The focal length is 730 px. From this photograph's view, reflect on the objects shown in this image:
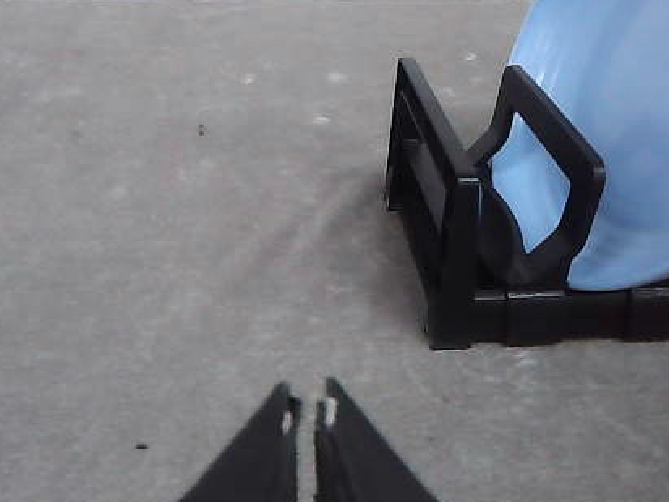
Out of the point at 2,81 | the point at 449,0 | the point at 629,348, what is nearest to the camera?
the point at 629,348

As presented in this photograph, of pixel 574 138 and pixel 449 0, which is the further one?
pixel 449 0

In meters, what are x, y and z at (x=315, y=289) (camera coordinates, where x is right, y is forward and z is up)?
(-0.009, 0.331, -0.017)

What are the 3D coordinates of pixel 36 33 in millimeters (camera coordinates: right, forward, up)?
(-244, 592, 179)

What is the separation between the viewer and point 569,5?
14.71 inches

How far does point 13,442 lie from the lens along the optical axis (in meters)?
0.253

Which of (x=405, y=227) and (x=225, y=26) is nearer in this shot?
(x=405, y=227)

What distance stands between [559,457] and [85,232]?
23.8 cm

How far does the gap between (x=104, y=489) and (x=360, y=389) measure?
0.097 metres

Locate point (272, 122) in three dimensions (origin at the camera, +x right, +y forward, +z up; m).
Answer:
(-0.040, 0.470, 0.083)

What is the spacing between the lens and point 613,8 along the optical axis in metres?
0.356

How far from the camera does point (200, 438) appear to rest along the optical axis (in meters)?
0.258

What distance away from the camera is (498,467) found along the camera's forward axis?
255 mm

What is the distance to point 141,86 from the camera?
0.511m

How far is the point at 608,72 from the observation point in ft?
1.156

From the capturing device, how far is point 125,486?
0.241 m

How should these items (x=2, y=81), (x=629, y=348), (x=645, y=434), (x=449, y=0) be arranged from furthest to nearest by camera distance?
1. (x=449, y=0)
2. (x=2, y=81)
3. (x=629, y=348)
4. (x=645, y=434)

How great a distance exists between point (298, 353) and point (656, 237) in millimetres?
147

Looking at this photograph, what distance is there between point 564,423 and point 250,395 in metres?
0.115

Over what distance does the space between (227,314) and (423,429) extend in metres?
0.098

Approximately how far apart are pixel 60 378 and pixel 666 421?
0.225m

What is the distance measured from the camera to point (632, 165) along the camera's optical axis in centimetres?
32.1

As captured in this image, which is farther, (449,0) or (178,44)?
(449,0)
